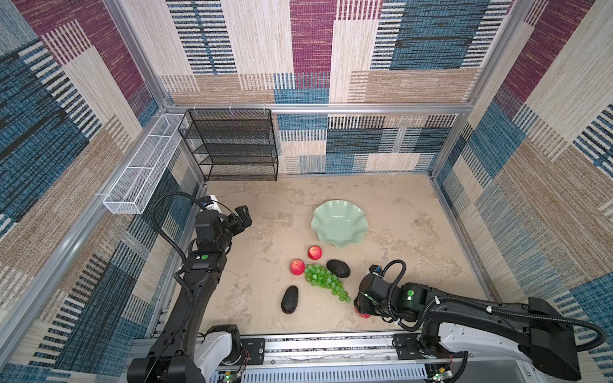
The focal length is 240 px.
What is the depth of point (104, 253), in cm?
67.4
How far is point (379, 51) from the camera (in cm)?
82.2
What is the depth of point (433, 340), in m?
0.64
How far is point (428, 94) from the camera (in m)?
0.95
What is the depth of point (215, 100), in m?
0.94
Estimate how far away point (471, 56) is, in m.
0.84
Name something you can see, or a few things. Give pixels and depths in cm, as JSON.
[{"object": "white wire mesh basket", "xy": [130, 193], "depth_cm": 71.5}, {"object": "black wire mesh shelf", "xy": [223, 144], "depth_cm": 112.5}]
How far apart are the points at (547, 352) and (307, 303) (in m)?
0.60
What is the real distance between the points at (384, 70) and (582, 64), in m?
0.50
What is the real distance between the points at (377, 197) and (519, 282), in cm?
58.4
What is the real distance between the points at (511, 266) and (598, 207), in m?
0.32
